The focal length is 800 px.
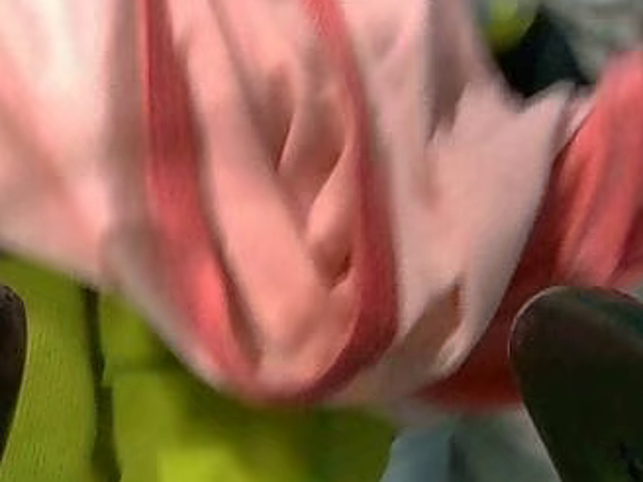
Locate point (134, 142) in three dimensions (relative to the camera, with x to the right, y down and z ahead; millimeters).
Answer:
(-38, -20, 157)

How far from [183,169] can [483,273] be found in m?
0.074

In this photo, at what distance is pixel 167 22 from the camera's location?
0.171 meters

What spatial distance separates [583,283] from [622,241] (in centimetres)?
1.6

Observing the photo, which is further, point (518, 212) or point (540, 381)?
point (518, 212)

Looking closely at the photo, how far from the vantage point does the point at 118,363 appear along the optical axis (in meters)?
0.207

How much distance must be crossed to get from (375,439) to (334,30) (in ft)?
0.387

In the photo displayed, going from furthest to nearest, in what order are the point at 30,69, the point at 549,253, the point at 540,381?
the point at 549,253 → the point at 30,69 → the point at 540,381

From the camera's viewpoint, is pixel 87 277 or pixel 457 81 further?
pixel 457 81

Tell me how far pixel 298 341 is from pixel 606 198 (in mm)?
86

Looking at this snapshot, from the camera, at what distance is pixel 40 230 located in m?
0.160

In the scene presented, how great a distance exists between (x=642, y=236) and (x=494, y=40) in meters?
0.075

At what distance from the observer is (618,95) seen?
217mm

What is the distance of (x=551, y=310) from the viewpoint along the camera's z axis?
0.327 feet

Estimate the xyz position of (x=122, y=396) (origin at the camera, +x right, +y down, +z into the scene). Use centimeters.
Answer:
(-5.5, 4.3, 21.4)

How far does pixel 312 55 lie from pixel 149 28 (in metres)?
0.043

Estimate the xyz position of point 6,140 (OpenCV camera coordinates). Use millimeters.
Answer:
(-64, -21, 157)

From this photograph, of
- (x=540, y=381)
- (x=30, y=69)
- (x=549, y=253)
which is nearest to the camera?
(x=540, y=381)

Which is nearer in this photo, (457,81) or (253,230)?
(253,230)

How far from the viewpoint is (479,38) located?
24.0cm

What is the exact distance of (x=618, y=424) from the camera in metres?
0.083

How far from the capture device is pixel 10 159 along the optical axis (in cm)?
15.7

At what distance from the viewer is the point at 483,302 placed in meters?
0.188
